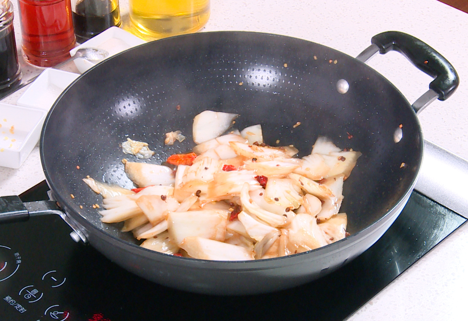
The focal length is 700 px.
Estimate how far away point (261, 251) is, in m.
0.55
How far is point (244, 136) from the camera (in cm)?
69.2
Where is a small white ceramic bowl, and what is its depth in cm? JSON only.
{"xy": [107, 43], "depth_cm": 75.0}
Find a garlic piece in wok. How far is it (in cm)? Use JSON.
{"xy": [136, 149], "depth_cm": 66.5}
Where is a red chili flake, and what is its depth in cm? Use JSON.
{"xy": [182, 159], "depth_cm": 67.0}
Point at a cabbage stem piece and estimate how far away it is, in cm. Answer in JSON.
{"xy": [214, 250], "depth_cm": 53.8}
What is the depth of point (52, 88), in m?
0.70
